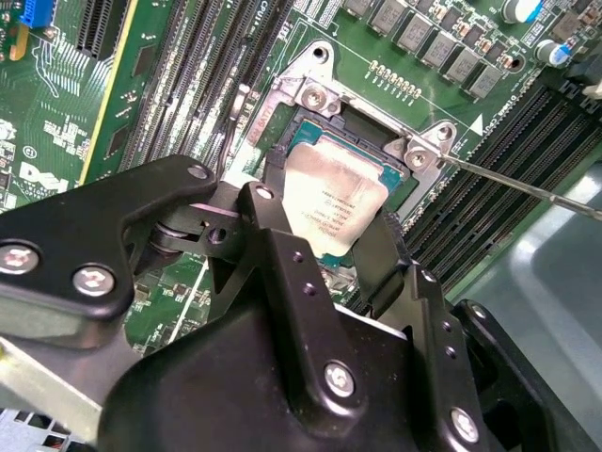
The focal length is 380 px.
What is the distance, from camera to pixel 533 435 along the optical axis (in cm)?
8.3

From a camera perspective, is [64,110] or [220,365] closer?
[220,365]

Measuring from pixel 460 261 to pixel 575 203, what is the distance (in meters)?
0.085

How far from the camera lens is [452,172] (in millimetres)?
152

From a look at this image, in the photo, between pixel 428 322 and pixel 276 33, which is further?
pixel 276 33

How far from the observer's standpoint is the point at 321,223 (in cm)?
15.3

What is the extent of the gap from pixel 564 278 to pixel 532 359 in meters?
0.035

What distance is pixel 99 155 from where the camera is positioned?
4.70 inches

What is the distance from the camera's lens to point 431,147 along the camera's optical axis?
5.56 inches

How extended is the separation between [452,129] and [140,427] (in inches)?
5.42

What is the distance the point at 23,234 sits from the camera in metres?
0.063

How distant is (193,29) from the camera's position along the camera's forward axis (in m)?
0.122

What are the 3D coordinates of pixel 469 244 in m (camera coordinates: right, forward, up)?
(0.077, 0.168, -0.009)

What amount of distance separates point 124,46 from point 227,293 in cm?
7.1

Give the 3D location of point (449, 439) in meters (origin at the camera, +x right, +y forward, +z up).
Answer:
(0.025, 0.063, -0.036)

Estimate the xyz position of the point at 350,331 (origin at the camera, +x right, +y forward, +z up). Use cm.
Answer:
(1.1, 8.3, -2.4)

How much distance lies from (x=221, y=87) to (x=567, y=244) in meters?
0.151

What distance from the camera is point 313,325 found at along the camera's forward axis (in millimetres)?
69

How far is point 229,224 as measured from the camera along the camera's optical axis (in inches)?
4.13

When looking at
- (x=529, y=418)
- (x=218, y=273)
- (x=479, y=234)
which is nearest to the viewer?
(x=529, y=418)

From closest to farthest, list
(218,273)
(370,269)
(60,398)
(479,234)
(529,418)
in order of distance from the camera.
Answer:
(60,398) < (529,418) < (218,273) < (370,269) < (479,234)

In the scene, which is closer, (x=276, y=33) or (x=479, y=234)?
(x=276, y=33)

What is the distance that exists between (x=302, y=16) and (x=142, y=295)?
0.147 meters
